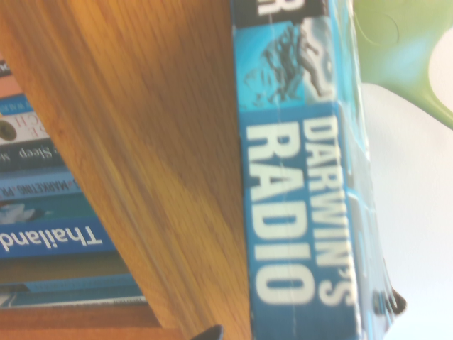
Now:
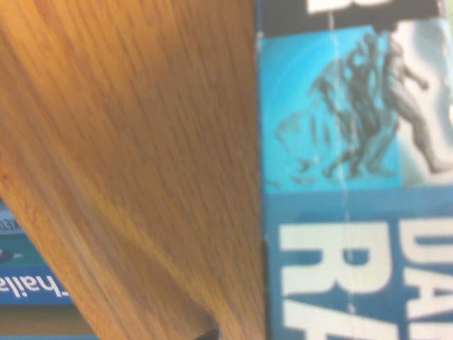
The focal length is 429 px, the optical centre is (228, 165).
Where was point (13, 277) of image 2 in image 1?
[45, 231]
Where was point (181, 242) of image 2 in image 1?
[189, 169]
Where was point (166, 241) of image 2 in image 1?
[179, 170]
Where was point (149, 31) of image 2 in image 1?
[170, 25]
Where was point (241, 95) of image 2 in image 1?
[227, 63]
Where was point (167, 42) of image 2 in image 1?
[180, 31]
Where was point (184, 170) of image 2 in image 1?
[191, 115]
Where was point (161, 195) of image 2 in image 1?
[176, 135]
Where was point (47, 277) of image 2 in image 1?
[75, 228]
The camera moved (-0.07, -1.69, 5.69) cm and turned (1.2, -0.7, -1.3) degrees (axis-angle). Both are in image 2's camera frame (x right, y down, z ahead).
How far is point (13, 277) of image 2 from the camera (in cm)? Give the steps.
Same point in image 1: (45, 231)
Lens distortion: small
Without the rotation = (45, 231) rotated by (-1.2, 0.7, 1.3) degrees = (49, 236)
Parallax in y = 236 − 277 = -41 px
Pixels from centre = 236 − 165 = 71 px
Depth = (focal length × move down − pixels from centre × move ahead) ÷ parallax = (429 × (-1.69) − 71 × 5.69) ÷ (-41) = (-725.01 − 403.99) ÷ (-41) = -1129 ÷ (-41) = 27.5 cm
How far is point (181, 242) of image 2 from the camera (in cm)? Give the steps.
Same point in image 1: (189, 169)
Lens distortion: small
Without the rotation = (189, 169) rotated by (-1.2, 0.7, 1.3) degrees = (194, 177)
Parallax in y = 177 − 242 = -65 px
Pixels from centre = 177 − 165 = 12 px
Depth = (focal length × move down − pixels from centre × move ahead) ÷ parallax = (429 × (-1.69) − 12 × 5.69) ÷ (-65) = (-725.01 − 68.28) ÷ (-65) = -793.29 ÷ (-65) = 12.2 cm
